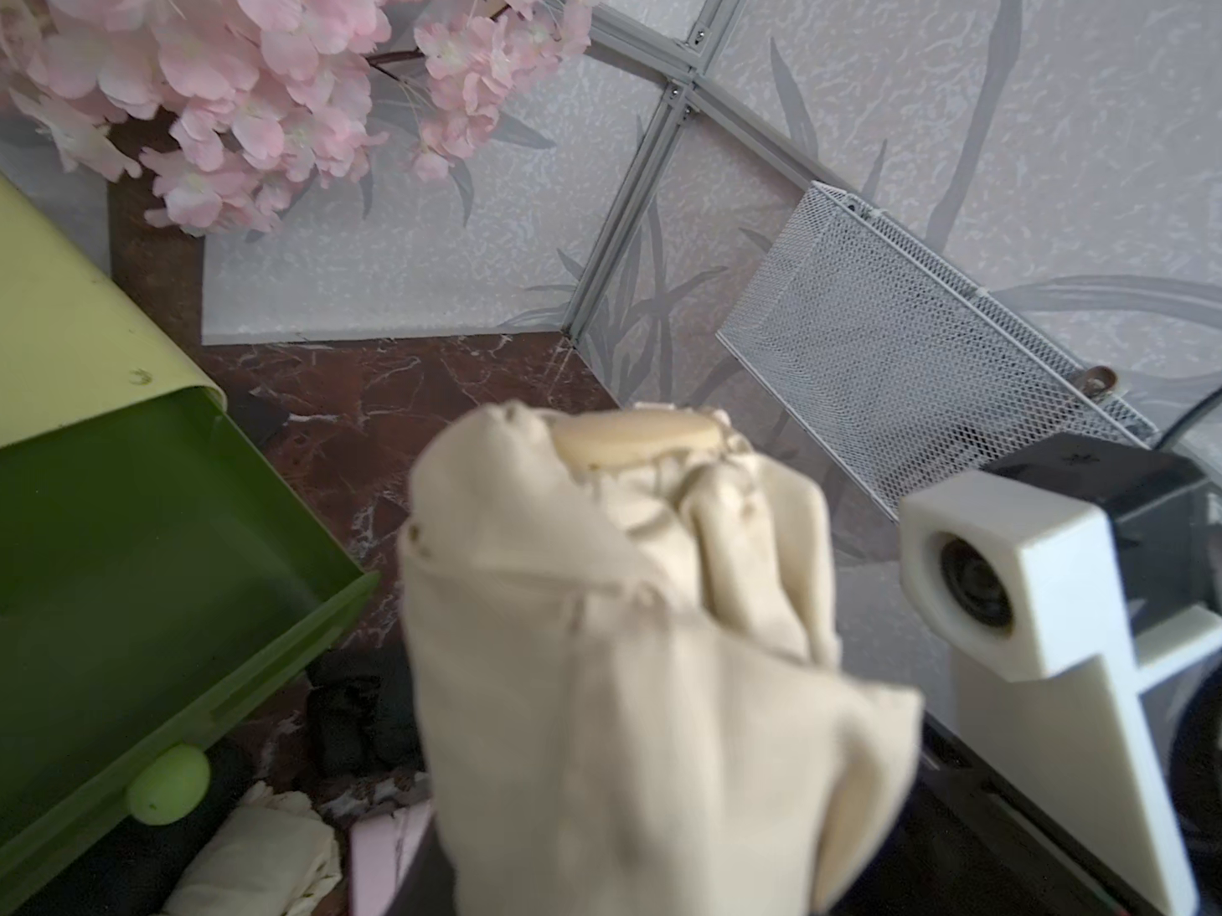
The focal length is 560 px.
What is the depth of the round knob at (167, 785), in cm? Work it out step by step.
Actual size ≈ 2.2 cm
Opposite edges: (148, 766), (193, 810)
Size in the image = √((193 - 148)² + (810 - 766)²) = 63 px
Depth = focal length · actual size / size in the image = 560 · 2.2 / 63 = 19.6 cm
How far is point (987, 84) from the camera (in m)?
0.534
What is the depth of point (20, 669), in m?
0.224
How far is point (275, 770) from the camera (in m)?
0.364
